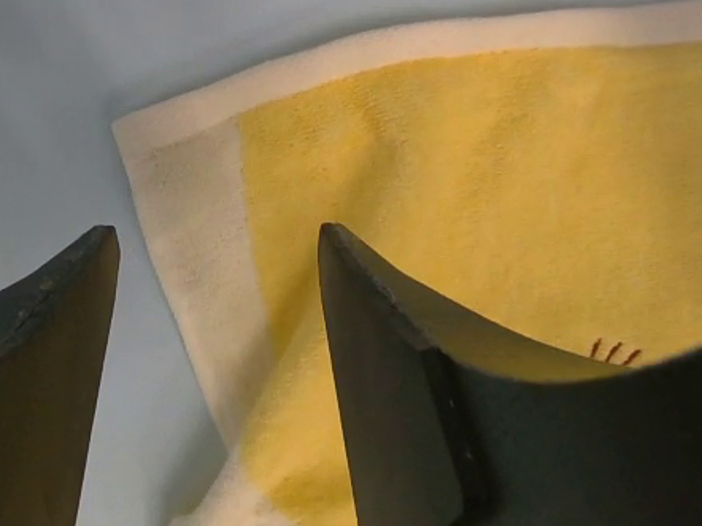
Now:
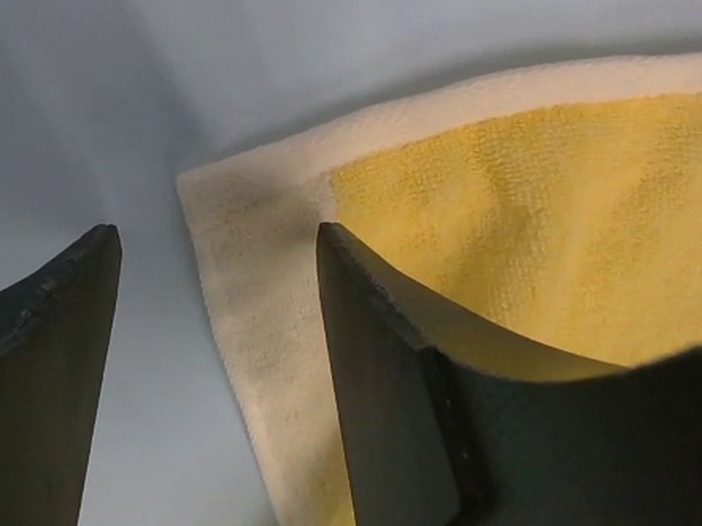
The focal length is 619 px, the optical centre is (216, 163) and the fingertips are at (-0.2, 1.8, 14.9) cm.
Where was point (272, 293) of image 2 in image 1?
[195, 218]
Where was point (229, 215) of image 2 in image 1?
[155, 152]
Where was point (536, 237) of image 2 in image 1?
[401, 163]
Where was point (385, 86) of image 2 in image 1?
[272, 43]
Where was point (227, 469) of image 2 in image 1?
[167, 372]
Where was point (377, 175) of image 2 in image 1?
[274, 118]
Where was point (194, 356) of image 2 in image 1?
[130, 269]
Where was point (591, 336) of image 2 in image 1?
[467, 255]
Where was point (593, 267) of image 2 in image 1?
[462, 196]
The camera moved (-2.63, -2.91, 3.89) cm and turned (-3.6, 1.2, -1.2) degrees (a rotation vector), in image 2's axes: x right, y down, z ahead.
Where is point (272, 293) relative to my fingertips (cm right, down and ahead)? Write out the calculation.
Same point in image 1: (195, 218)
Lens distortion: small
With the camera's turn undone = (195, 218) rotated by (3.6, -1.2, 1.2) degrees = (181, 178)
Shift in y = 178 - 293 = -115 px
Pixels from centre = 178 - 163 = 15 px
Depth = (focal length × move down - pixels from centre × move ahead) / shift = (619 × (-2.91) - 15 × 3.89) / (-115) = (-1801.29 - 58.35) / (-115) = -1859.64 / (-115) = 16.2 cm
Right of the camera = (x - centre x) × depth / focal length = (272 - 216) × 16.2 / 619 = 1.5 cm
Down from the camera = (y - centre y) × depth / focal length = (293 - 163) × 16.2 / 619 = 3.4 cm
Offset = (right, down, depth) - fingertips = (1.5, 3.4, 16.2) - (-0.2, 1.8, 14.9) = (1.7, 1.6, 1.3) cm
Between the fingers? no
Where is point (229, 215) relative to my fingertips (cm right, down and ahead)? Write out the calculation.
Same point in image 1: (155, 152)
Lens distortion: small
With the camera's turn undone = (155, 152) rotated by (3.6, -1.2, 1.2) degrees = (142, 112)
Shift in y = 112 - 215 = -103 px
Pixels from centre = 112 - 163 = -51 px
Depth = (focal length × move down - pixels from centre × move ahead) / shift = (619 × (-2.91) - (-51) × 3.89) / (-103) = (-1801.29 - (-198.39)) / (-103) = -1602.9 / (-103) = 15.6 cm
Right of the camera = (x - centre x) × depth / focal length = (229 - 216) × 15.6 / 619 = 0.3 cm
Down from the camera = (y - centre y) × depth / focal length = (215 - 163) × 15.6 / 619 = 1.3 cm
Offset = (right, down, depth) - fingertips = (0.3, 1.3, 15.6) - (-0.2, 1.8, 14.9) = (0.5, -0.5, 0.7) cm
Between the fingers? maybe
